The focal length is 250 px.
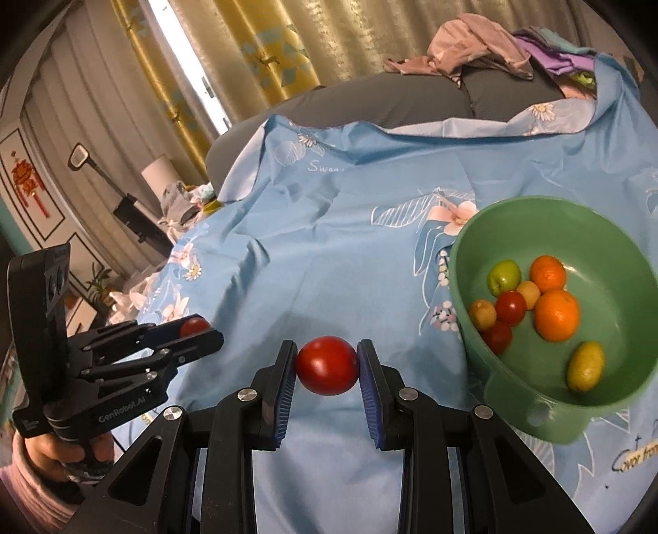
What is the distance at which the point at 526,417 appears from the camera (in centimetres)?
8.3

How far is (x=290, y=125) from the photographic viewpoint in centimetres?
52.0

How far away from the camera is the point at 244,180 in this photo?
643mm

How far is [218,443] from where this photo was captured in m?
0.053

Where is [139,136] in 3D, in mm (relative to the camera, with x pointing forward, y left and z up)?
(928, 1033, 798)

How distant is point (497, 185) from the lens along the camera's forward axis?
30.7 centimetres

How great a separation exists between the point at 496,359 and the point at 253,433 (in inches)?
4.64

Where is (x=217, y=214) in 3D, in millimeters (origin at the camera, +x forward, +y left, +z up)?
(624, 297, 184)

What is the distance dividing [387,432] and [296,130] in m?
0.617

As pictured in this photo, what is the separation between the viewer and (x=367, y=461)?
14.4 cm

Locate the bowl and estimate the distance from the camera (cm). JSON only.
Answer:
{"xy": [465, 255], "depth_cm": 18.3}

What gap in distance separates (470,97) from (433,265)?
0.473 meters

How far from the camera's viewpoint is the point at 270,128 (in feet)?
1.784

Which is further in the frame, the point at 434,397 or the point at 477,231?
the point at 477,231

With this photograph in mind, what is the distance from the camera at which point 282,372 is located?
0.091m

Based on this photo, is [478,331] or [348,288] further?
[348,288]

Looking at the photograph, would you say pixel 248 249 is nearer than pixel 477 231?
No

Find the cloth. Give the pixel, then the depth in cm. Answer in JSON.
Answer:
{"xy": [350, 247], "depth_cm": 34.1}

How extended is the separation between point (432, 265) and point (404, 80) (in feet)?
1.618
